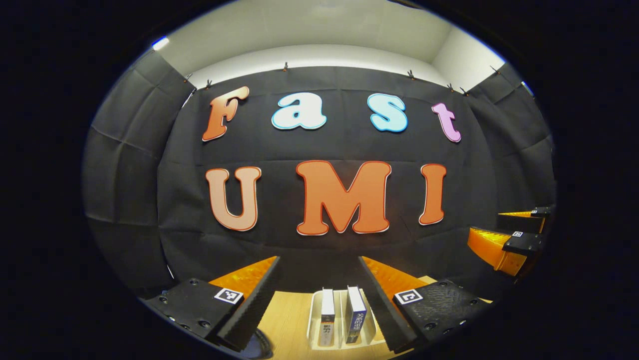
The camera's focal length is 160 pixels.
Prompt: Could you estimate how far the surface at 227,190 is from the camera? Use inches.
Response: 16.6

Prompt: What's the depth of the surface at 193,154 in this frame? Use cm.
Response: 42.9

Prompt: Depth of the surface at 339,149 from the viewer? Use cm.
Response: 41.4

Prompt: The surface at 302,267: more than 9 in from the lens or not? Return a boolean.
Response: true

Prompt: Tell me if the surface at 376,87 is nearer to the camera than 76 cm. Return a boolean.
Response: true

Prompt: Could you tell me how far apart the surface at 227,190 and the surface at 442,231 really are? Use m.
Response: 0.700

